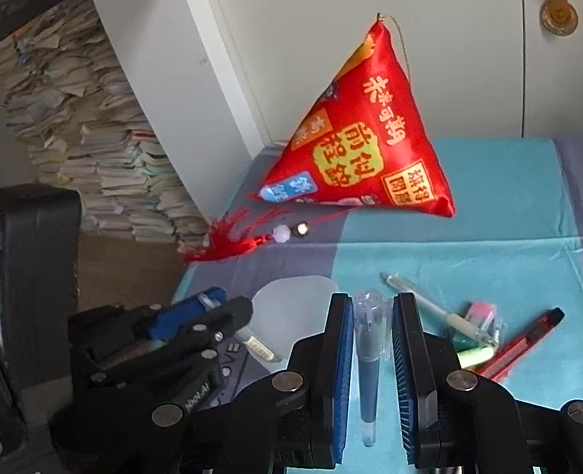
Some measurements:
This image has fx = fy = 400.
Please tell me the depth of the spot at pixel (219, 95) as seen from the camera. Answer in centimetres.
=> Around 71.9 centimetres.
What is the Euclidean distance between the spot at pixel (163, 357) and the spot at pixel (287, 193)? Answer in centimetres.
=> Around 26.6 centimetres.
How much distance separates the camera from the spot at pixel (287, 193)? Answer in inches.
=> Around 16.1 inches.
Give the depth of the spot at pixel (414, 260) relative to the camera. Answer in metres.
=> Around 0.374 metres.
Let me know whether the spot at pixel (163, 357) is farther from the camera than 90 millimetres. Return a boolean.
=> True
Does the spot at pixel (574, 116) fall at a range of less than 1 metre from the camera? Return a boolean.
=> True
